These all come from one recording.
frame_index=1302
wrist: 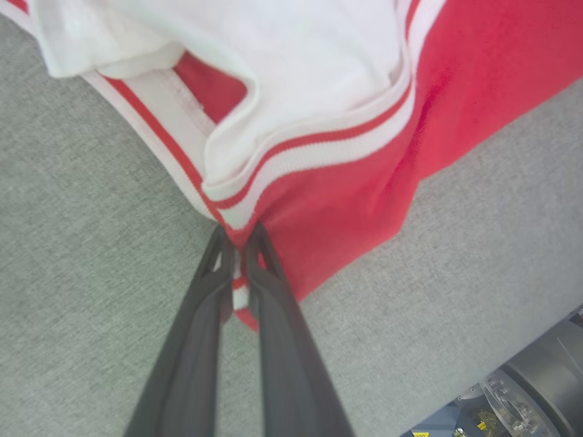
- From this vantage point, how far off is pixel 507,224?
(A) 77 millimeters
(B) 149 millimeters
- B
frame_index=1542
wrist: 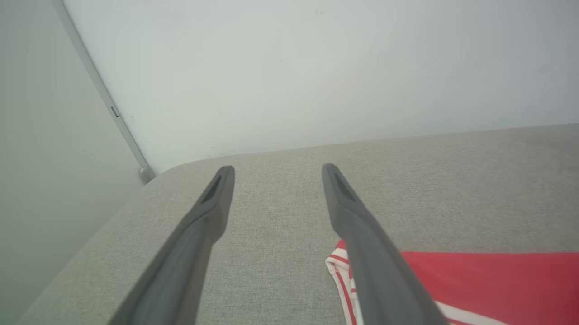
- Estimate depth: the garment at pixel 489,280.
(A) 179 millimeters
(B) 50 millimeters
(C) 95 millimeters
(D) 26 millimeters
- A
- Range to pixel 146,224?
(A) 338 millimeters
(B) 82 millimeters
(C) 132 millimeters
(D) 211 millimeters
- A
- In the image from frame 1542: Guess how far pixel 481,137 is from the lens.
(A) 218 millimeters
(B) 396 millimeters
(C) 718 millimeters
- B
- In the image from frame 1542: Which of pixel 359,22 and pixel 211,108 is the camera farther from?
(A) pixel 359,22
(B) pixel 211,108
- B
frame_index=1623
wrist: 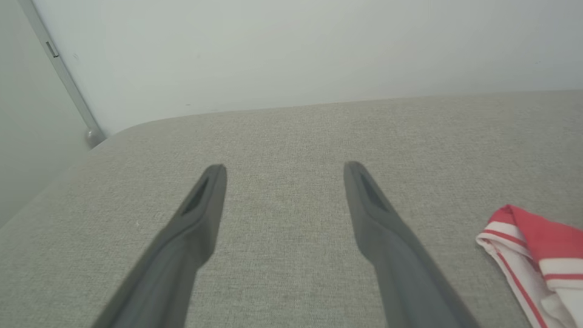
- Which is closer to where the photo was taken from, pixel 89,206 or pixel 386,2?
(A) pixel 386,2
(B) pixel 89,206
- B
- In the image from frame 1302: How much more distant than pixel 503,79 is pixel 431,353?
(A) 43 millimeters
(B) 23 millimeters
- A
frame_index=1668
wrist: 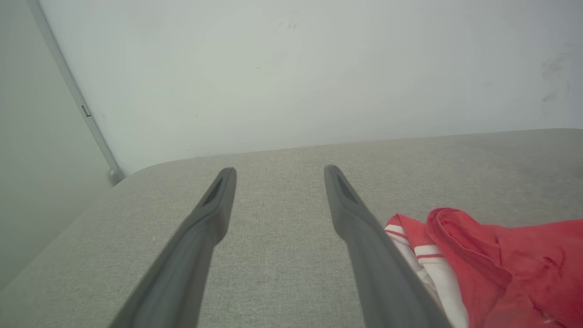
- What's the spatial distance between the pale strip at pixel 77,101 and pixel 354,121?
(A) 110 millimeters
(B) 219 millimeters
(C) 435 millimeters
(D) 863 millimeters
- D
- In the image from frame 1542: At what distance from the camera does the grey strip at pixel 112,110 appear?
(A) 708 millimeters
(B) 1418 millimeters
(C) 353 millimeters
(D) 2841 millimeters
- A
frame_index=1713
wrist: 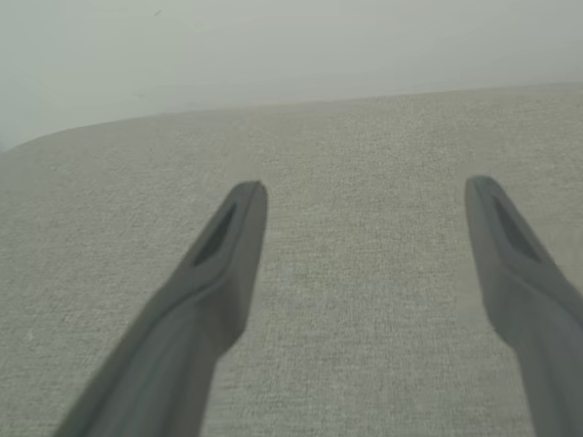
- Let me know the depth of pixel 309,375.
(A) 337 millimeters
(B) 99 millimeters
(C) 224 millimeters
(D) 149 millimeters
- C
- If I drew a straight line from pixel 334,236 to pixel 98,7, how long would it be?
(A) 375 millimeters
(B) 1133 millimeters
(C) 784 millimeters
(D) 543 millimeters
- D
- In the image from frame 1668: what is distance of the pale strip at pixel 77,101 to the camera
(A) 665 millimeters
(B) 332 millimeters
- A
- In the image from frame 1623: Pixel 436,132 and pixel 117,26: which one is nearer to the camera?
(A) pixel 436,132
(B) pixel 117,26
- A
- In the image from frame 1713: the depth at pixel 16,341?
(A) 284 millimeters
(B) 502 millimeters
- A
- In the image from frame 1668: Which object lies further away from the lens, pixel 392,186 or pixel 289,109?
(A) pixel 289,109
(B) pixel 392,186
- A
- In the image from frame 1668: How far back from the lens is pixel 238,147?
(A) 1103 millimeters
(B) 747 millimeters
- B
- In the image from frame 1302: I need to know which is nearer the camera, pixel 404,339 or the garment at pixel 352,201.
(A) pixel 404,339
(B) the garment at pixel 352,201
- B
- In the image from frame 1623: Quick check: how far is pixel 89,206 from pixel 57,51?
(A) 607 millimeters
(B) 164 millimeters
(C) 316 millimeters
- A
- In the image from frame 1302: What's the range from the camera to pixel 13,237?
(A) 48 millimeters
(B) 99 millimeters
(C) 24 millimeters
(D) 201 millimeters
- B
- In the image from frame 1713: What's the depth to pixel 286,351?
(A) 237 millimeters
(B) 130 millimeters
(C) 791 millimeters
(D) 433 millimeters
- A
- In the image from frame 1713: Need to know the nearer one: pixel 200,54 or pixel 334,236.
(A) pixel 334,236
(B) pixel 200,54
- A
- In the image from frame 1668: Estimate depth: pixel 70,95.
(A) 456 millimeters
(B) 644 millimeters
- B
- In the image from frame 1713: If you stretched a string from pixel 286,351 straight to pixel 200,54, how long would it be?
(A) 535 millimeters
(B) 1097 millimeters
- A
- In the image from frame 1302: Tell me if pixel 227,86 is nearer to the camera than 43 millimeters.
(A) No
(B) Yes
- A
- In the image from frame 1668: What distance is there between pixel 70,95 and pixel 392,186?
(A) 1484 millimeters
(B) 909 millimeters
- B
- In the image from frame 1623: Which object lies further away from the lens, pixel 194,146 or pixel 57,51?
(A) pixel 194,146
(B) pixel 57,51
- B
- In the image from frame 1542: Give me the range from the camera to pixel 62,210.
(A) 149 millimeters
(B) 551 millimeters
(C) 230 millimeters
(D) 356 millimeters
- B
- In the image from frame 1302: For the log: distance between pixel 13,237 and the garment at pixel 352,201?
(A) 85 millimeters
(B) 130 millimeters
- B
